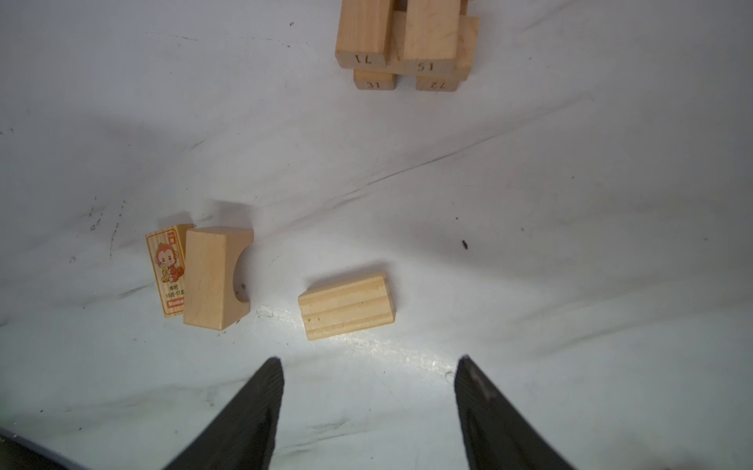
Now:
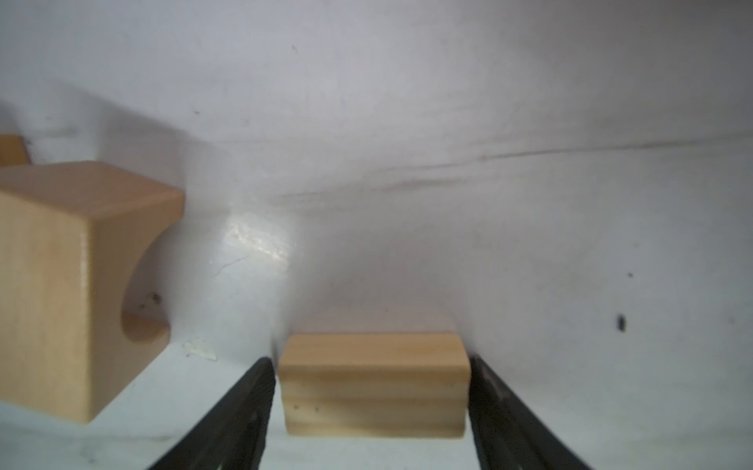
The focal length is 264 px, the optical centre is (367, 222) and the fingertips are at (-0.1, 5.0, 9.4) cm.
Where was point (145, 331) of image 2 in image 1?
[240, 300]
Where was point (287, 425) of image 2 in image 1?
[306, 333]
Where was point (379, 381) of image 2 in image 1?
[344, 295]
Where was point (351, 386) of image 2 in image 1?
[332, 301]
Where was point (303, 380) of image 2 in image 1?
[310, 303]
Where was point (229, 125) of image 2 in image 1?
[268, 198]
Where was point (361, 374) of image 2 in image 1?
[335, 293]
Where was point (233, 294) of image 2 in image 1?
[276, 275]
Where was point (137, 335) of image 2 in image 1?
[237, 299]
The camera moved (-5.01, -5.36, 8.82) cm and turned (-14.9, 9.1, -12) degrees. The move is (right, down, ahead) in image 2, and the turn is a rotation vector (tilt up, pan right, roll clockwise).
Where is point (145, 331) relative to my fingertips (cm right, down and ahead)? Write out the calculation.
In image 1: (240, 300)
Lens distortion: small
Without the rotation = (240, 300) rotated by (14.9, -9.1, 12) degrees = (181, 199)
Shift in y = 199 − 331 = -132 px
Pixels from centre = 199 − 222 = -23 px
Depth = (focal length × move down − pixels from centre × move ahead) ÷ shift = (264 × (-5.36) − (-23) × 8.82) ÷ (-132) = (-1415.04 − (-202.86)) ÷ (-132) = -1212.18 ÷ (-132) = 9.2 cm
Right of the camera ≈ -7.8 cm
Down from the camera ≈ 3.6 cm
From the fingertips = (right, down, depth) − fingertips = (-7.8, 3.6, 9.2) − (-0.1, 5.0, 9.4) = (-7.7, -1.4, -0.2) cm
If I closed now, would that point be between the fingertips? no
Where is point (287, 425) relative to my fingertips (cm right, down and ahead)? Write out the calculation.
In image 1: (306, 333)
Lens distortion: small
Without the rotation = (306, 333) rotated by (14.9, -9.1, 12) degrees = (251, 244)
Shift in y = 244 − 425 = -181 px
Pixels from centre = 244 − 222 = 22 px
Depth = (focal length × move down − pixels from centre × move ahead) ÷ shift = (264 × (-5.36) − 22 × 8.82) ÷ (-181) = (-1415.04 − 194.04) ÷ (-181) = -1609.08 ÷ (-181) = 8.9 cm
Right of the camera ≈ -2.7 cm
Down from the camera ≈ 6.5 cm
From the fingertips = (right, down, depth) − fingertips = (-2.7, 6.5, 8.9) − (-0.1, 5.0, 9.4) = (-2.6, 1.5, -0.5) cm
If I closed now, would that point be between the fingertips? maybe
